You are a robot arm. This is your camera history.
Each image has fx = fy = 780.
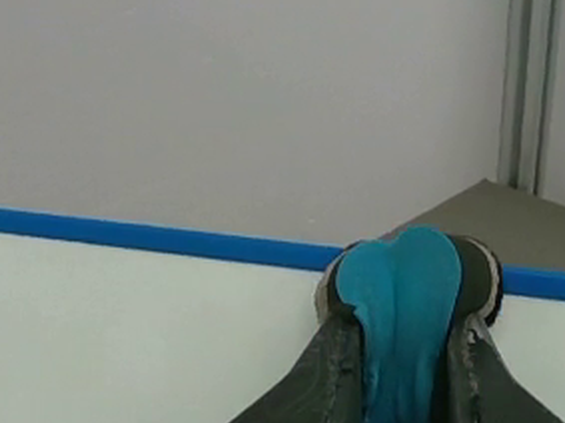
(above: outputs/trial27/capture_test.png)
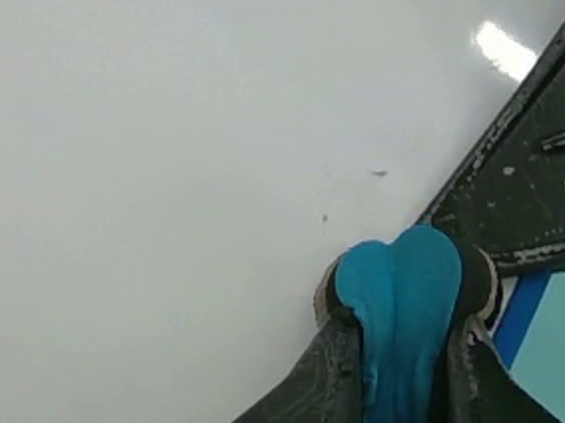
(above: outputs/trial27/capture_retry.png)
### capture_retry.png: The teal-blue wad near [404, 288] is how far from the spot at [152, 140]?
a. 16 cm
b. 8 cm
b

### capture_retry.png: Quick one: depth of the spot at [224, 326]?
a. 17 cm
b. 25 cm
a

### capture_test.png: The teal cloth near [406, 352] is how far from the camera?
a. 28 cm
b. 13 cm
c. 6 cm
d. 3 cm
b

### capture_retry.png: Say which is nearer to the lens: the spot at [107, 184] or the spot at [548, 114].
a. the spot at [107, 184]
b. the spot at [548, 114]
b

